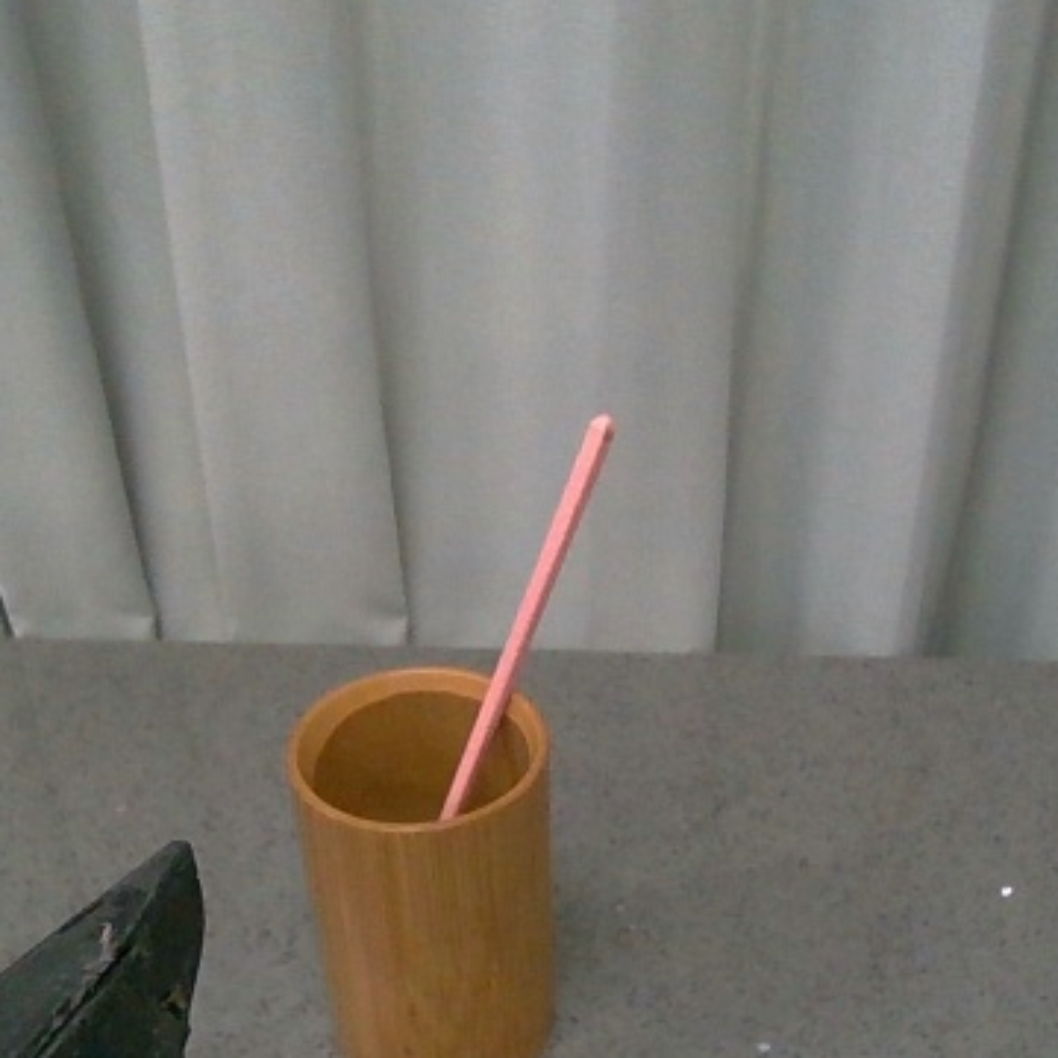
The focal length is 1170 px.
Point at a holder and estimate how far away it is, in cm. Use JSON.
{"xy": [424, 891], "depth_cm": 34.5}
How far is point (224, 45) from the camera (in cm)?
47.7
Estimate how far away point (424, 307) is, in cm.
57.3
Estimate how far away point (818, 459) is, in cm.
61.4
